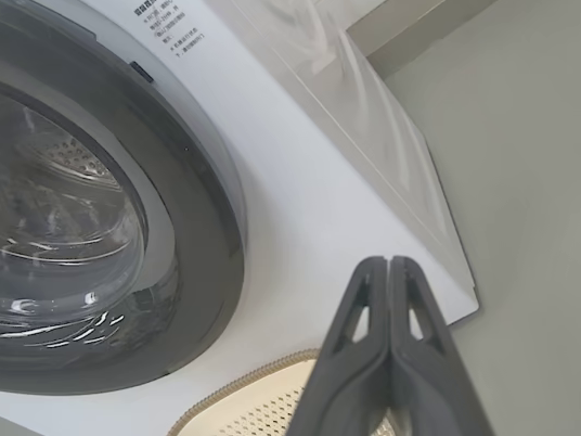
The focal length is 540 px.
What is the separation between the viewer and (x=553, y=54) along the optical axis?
30.33 inches

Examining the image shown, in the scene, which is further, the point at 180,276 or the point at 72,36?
the point at 180,276

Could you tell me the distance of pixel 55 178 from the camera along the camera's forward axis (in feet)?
1.629

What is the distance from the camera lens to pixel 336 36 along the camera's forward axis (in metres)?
0.664

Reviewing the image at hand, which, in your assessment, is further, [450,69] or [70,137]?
[450,69]

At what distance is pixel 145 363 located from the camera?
0.575m

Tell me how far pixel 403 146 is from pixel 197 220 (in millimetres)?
317

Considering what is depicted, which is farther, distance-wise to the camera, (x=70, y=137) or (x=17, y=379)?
(x=17, y=379)

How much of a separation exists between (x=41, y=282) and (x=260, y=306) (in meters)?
0.233

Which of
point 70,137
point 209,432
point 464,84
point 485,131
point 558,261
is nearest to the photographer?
point 70,137

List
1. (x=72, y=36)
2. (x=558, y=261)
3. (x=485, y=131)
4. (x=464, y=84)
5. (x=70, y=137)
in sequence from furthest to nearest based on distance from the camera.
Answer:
(x=464, y=84) → (x=485, y=131) → (x=558, y=261) → (x=70, y=137) → (x=72, y=36)

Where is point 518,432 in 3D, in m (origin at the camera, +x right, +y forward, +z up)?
(0.212, 0.482, -0.202)

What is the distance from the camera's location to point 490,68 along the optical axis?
865 mm

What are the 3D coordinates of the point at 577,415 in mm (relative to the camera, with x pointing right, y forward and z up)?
(254, 450, -178)

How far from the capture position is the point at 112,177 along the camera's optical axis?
1.610 feet

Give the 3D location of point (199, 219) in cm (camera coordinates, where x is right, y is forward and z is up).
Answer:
(-7.3, 44.4, -0.1)

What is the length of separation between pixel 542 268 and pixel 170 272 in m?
0.394

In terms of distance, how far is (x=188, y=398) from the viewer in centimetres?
68.4

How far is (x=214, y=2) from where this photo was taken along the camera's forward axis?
0.392 metres

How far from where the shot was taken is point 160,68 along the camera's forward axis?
409mm

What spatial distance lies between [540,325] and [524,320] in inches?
0.81

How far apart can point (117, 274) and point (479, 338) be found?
1.272 ft

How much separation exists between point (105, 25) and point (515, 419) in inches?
19.27
